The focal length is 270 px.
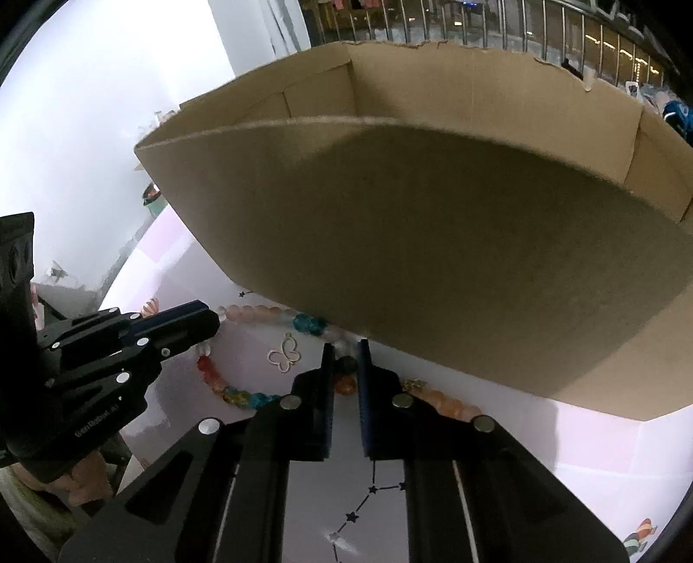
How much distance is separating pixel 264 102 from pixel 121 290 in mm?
231

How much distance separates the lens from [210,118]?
112mm

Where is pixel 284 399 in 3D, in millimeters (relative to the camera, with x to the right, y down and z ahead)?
(-19, 36, 78)

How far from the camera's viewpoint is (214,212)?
0.301ft

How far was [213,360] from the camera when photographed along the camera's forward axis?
144 mm

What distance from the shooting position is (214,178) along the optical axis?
0.070 metres

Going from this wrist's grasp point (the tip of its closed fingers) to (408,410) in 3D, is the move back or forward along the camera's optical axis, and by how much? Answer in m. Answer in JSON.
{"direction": "back", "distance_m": 0.057}

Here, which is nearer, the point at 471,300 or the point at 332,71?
the point at 471,300

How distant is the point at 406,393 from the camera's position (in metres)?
0.080

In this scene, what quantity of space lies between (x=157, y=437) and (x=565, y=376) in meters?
0.220

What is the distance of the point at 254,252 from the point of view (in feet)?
0.353

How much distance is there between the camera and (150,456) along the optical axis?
0.114m

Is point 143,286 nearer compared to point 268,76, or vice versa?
point 268,76

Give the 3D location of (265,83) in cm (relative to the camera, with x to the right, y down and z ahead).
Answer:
(-5.0, -13.2, 13.1)

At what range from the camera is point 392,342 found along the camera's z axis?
121mm

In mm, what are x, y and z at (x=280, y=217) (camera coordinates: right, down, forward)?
(-18, -20, 73)

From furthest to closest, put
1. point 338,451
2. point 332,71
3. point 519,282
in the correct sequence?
point 332,71
point 338,451
point 519,282

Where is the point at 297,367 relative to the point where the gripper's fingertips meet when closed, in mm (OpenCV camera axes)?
(-25, 6, 4)

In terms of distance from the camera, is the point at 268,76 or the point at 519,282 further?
the point at 268,76

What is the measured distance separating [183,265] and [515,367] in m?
0.240

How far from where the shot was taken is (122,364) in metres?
0.084

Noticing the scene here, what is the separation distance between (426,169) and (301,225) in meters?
0.042

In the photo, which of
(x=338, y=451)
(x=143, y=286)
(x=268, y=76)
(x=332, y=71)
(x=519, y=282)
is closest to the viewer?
(x=519, y=282)

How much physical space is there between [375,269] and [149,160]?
10.4 centimetres

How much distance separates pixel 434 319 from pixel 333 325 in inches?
2.69

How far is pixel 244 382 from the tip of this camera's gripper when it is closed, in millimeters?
58

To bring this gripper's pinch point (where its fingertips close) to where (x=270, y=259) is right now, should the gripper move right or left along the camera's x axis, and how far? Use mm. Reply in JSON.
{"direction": "left", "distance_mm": 30}
